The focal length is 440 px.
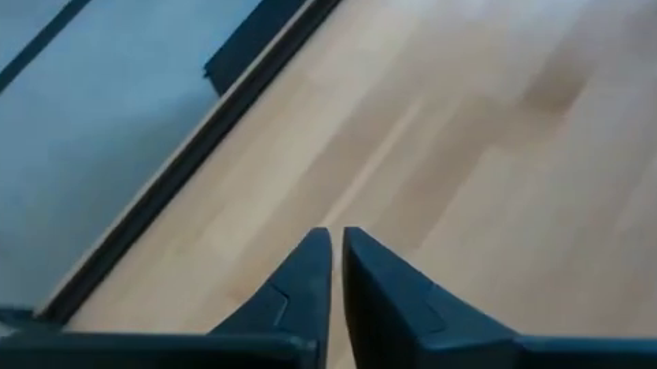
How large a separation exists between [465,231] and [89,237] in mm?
1247

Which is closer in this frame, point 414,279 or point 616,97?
point 414,279

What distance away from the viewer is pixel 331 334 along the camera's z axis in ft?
1.420

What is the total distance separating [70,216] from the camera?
4.437 feet

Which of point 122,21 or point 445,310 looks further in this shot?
point 122,21

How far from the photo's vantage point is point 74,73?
152.8 centimetres

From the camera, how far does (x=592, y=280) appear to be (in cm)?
44.1

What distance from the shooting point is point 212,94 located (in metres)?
1.472

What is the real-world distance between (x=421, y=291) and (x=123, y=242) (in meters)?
0.451

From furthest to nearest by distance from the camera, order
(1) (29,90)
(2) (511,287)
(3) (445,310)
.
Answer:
(1) (29,90) > (2) (511,287) > (3) (445,310)

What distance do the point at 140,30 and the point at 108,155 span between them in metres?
0.502

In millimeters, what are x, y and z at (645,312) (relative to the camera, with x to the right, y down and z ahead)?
(289, 117, 431)

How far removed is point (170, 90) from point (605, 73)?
4.312ft

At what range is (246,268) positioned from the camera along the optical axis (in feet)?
1.487

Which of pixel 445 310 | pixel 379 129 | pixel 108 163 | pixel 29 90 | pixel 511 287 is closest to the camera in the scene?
pixel 445 310

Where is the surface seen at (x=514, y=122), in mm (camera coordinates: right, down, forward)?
(200, -68, 494)

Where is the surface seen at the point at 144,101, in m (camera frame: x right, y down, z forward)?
(-0.641, -0.286, 1.475)

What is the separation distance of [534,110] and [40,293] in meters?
1.411

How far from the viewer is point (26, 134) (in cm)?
145.4

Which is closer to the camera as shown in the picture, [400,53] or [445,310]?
[445,310]

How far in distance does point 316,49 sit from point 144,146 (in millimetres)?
1074

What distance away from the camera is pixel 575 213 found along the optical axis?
0.461m

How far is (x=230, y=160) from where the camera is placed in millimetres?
490
